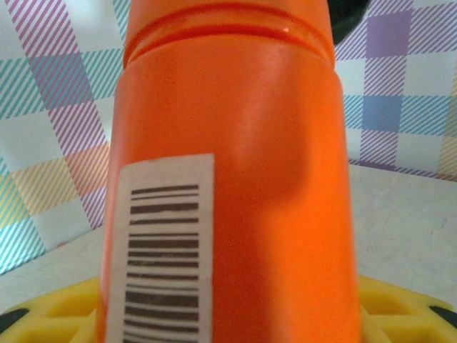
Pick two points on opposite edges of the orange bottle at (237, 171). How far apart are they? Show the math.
True size ≈ 5.3 cm
Edges: (108, 171), (348, 171)
Size in pixels = 348 − 108 = 240 px
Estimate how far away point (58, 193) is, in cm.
53.5
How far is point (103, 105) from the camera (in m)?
0.563
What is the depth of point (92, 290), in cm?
7.0
